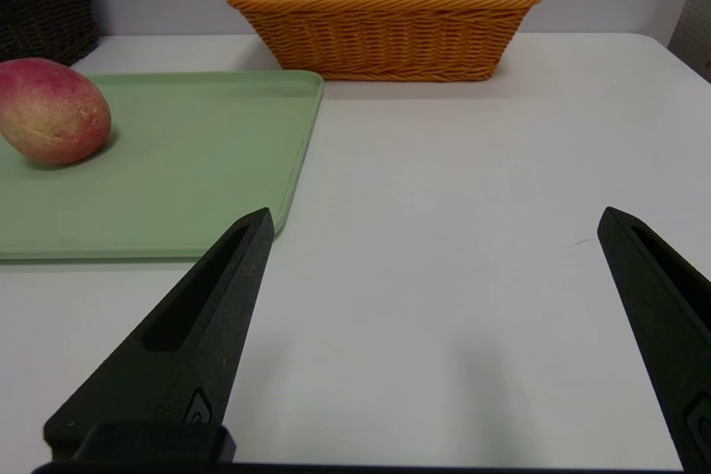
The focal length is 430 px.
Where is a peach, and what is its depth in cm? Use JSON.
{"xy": [47, 104], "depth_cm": 30.0}
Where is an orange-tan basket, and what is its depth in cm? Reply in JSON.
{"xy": [355, 40], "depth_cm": 40.8}
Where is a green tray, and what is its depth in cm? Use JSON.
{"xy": [197, 165], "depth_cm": 33.2}
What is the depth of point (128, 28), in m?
0.575
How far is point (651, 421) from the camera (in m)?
0.184
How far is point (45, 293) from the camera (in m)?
0.241
